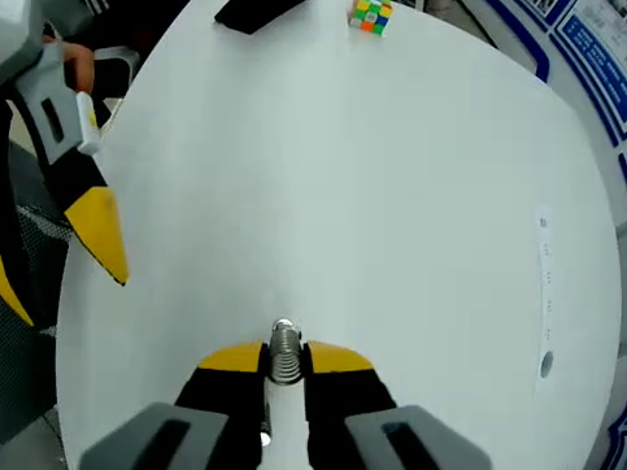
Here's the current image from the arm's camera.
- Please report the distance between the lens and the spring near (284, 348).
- 0.113m
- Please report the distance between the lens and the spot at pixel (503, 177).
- 0.311m
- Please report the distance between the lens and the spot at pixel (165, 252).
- 0.204m
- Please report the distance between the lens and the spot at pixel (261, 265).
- 0.218m
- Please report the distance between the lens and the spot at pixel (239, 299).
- 0.207m
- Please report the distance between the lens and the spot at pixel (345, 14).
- 0.350m
